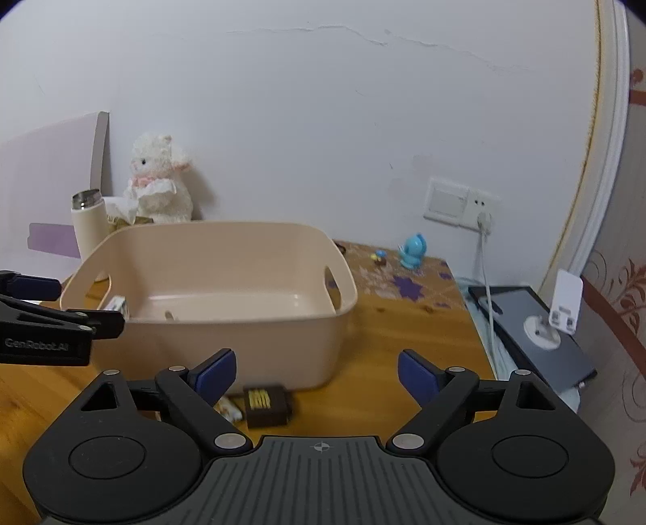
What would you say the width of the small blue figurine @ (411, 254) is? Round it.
roughly 2 inches
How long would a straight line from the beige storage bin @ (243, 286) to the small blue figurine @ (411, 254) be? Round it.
Roughly 13 inches in a straight line.
